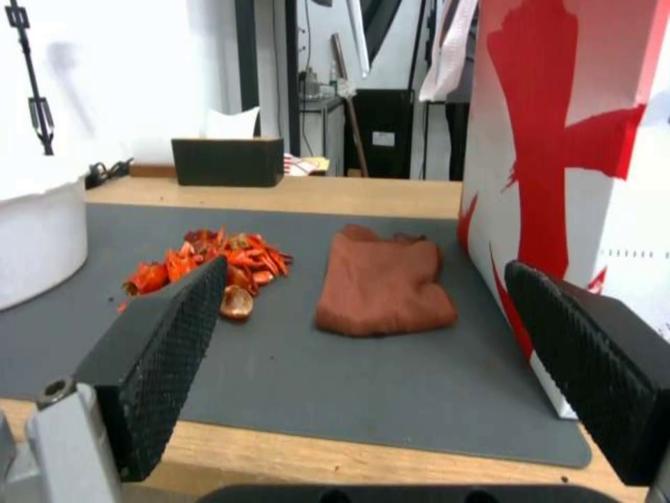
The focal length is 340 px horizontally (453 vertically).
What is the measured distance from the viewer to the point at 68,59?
0.86m

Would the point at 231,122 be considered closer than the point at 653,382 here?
No

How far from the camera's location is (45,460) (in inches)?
2.42

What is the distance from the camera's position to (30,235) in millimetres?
358

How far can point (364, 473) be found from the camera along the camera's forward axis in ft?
0.69

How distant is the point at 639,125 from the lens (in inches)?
7.40

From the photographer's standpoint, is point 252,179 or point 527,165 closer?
point 527,165

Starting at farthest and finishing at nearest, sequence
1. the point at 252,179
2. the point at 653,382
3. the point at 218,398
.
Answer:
the point at 252,179
the point at 218,398
the point at 653,382

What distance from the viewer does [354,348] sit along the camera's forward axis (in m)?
0.30

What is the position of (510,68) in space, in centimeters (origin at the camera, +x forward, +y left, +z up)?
(30.3, -15.7, 12.3)

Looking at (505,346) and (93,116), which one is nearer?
(505,346)

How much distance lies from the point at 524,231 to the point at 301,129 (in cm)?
161.3

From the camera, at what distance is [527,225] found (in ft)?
0.91

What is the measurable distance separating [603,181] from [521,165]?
85 millimetres

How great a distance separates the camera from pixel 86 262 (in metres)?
0.45

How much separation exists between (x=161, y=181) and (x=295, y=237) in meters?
0.46

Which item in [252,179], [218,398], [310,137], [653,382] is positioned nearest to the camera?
[653,382]

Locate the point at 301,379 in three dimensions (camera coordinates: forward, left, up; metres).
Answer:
(0.273, 0.026, -0.076)

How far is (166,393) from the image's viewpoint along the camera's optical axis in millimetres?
85

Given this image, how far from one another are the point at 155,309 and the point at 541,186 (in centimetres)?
26.9

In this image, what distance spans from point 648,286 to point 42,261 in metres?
0.54

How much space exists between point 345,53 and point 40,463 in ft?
9.39

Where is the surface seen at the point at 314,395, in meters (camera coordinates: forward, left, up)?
(0.259, 0.015, -0.081)
